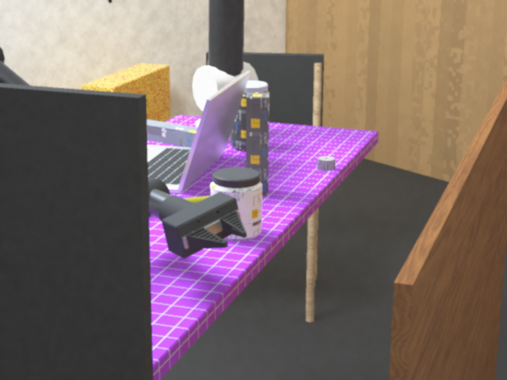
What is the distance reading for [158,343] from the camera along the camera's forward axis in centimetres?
130.4

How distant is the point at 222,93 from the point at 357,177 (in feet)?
10.707

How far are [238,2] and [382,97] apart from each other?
123.93 inches

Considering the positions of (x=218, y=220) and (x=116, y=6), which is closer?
(x=218, y=220)

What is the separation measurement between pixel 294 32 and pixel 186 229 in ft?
14.542

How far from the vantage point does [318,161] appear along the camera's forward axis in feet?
6.884

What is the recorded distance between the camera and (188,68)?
5.418 m

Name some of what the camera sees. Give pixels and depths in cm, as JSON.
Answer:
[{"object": "box", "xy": [258, 135], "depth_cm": 188.8}, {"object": "laptop", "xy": [204, 141], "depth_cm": 195.5}]

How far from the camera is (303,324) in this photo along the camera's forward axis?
3420 mm

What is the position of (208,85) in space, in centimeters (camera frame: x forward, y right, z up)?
(230.0, -10.2, 23.6)

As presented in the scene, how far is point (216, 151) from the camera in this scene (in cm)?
211.9

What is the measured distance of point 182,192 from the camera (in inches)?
76.35

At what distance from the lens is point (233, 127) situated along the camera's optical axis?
7.343 ft

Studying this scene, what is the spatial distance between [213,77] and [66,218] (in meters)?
1.148

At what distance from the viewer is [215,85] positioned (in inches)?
89.57

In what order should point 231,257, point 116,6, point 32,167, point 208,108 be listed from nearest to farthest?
point 32,167 → point 231,257 → point 208,108 → point 116,6

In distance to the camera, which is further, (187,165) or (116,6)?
(116,6)

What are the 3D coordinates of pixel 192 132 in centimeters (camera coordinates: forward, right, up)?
(225.3, -13.6, 12.8)
